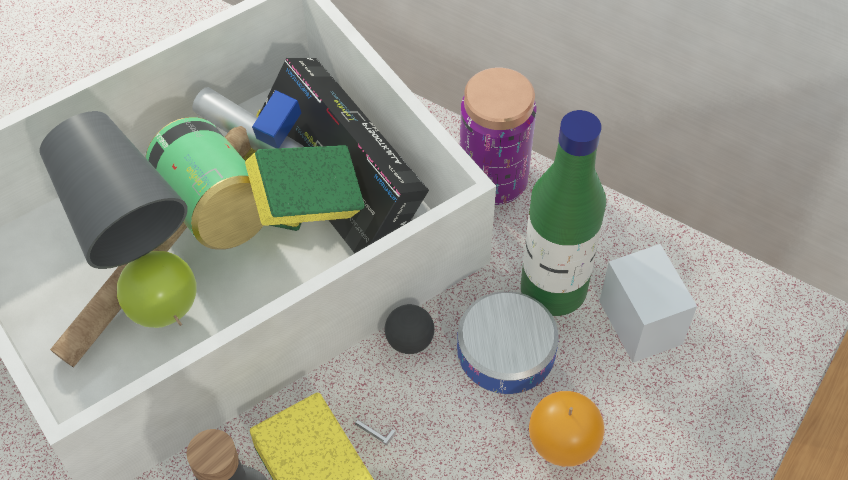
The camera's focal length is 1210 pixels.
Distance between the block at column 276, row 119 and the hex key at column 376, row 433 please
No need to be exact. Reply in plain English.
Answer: Roughly 289 millimetres in a straight line.
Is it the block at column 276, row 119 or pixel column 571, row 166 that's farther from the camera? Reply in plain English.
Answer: The block at column 276, row 119 is the more distant one.
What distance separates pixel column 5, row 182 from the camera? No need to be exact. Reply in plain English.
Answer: 1076 millimetres or so.
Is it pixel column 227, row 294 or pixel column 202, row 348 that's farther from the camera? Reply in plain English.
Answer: I think pixel column 227, row 294.
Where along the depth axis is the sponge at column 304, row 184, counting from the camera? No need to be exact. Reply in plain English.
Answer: Maybe 1010 millimetres.
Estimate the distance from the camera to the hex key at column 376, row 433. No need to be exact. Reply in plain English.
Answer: Around 999 millimetres.
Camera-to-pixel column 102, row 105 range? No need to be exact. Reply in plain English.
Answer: Approximately 1079 millimetres.
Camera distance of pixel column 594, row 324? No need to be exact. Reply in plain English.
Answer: Depth: 1059 millimetres.
